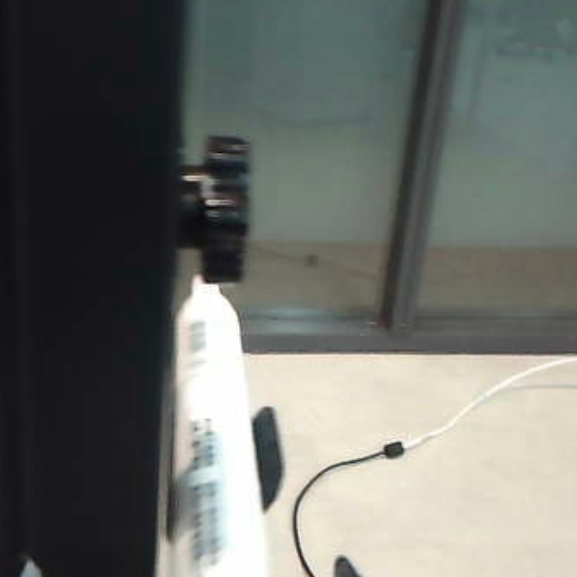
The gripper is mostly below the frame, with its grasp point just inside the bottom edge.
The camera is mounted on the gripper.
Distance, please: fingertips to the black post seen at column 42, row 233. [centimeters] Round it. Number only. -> 5
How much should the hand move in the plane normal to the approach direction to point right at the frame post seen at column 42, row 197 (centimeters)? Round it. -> 2 left, 4 up
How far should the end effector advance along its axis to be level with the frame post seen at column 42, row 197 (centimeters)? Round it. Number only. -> 3
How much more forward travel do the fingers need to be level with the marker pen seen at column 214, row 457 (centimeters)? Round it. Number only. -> 3
